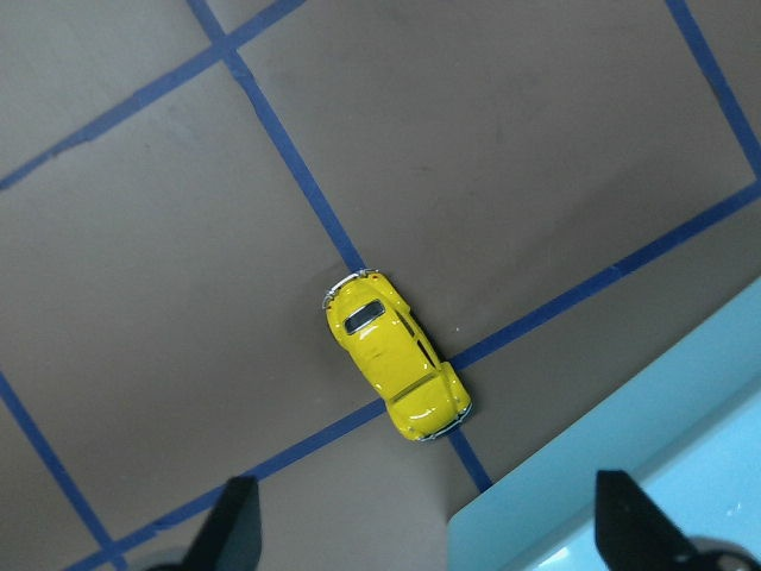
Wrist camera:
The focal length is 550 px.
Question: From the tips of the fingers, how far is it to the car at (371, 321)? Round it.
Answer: 6 in.

